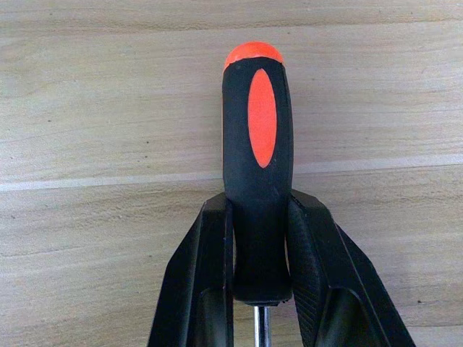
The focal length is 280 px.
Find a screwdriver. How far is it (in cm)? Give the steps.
Pixel: (257, 166)
Opposite edges: (226, 194), (289, 194)
Size in the image = 289 - 226 = 63 px
Physical size: about 2.0 cm
Depth = focal length * physical size / size in the image = 280 * 2.0 / 63 = 8.9 cm
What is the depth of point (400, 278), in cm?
10.4
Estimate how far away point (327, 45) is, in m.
0.126
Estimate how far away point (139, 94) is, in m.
0.117
